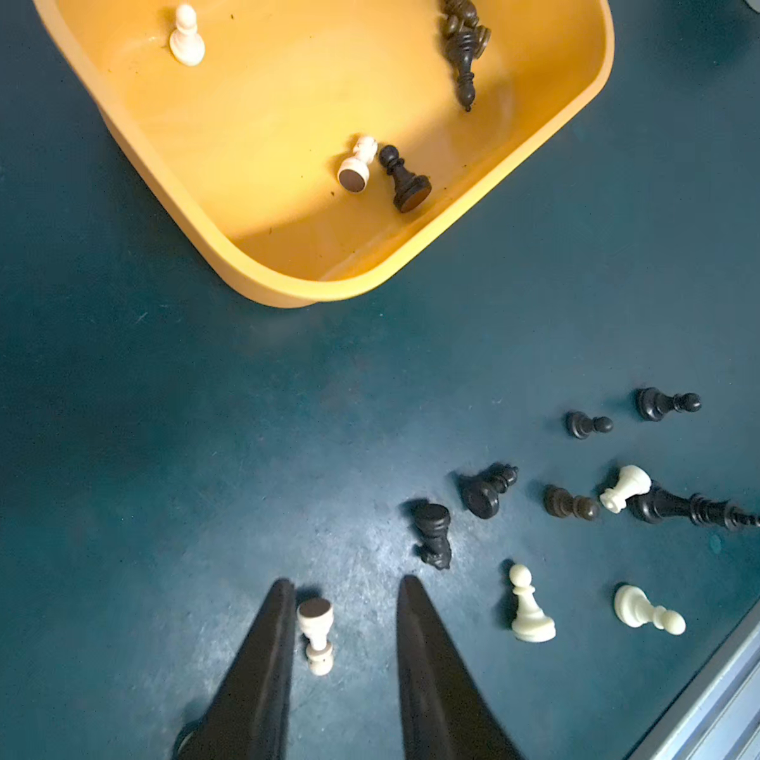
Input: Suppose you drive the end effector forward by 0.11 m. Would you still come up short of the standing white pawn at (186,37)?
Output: Yep.
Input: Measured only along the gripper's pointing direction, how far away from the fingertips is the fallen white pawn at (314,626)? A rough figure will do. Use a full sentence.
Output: In the gripper's forward direction, the gap from the tips to the fallen white pawn at (314,626) measures 2 in.
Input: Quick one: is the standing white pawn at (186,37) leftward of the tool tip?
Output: Yep.
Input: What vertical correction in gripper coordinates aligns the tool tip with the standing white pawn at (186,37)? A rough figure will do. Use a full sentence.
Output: The up/down move of the end effector in its own frame that lines it up with the standing white pawn at (186,37) is 5 in up.
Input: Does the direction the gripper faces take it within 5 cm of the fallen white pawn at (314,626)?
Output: Nope.
